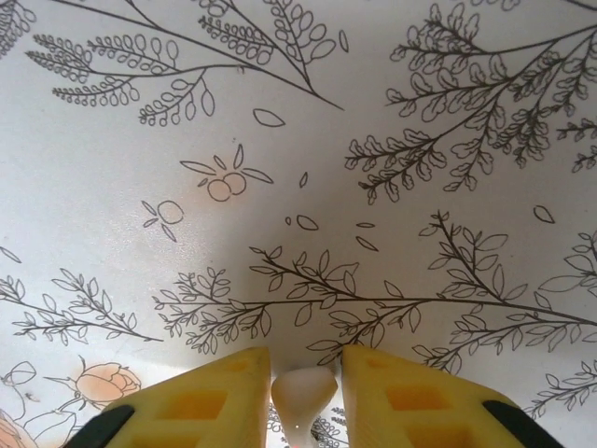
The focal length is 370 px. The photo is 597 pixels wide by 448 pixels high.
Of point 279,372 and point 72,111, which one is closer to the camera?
point 72,111

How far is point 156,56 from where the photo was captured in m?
0.071

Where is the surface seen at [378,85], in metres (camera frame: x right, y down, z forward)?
(0.015, -0.027, 0.070)

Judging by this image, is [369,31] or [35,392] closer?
[369,31]

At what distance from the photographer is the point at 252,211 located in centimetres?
8.0

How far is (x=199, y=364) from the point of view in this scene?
0.316ft

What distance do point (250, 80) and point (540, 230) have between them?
0.068 metres

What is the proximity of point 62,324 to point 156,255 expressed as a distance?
3.6cm

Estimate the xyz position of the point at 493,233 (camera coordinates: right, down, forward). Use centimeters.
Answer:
(4.2, 0.2, 7.9)

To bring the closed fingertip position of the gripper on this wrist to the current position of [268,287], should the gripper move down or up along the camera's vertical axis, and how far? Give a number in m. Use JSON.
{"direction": "up", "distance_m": 0.020}

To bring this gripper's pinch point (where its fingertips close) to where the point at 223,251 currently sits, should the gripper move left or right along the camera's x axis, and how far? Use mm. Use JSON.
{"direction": "left", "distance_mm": 19}

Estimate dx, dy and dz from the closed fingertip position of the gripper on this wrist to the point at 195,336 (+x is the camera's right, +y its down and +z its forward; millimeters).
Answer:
(-28, -7, 0)

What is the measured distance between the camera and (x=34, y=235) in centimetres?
8.6

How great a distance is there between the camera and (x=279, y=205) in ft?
0.261

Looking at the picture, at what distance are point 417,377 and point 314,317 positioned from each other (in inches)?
1.07

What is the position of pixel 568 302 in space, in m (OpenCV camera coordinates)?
(0.062, 0.018, 0.083)

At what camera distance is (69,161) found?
0.260ft

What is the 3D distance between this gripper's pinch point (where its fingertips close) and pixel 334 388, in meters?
0.010

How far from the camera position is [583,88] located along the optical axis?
0.068m

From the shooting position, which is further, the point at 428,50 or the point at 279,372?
the point at 279,372

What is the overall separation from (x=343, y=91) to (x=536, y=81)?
3.6cm

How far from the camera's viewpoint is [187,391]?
7.0cm

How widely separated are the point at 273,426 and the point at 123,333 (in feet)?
0.160

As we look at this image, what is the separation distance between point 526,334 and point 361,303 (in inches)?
1.60

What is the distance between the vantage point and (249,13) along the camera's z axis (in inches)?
2.64
